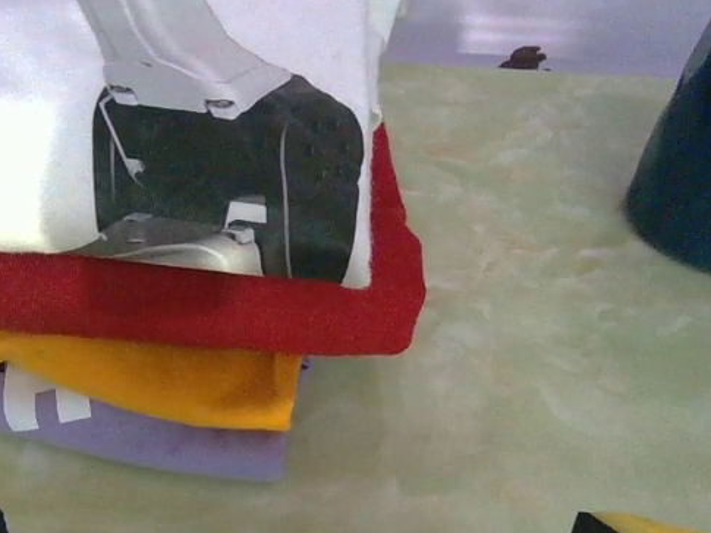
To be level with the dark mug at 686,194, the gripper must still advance 17 centimetres.
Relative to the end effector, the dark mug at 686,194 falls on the right.
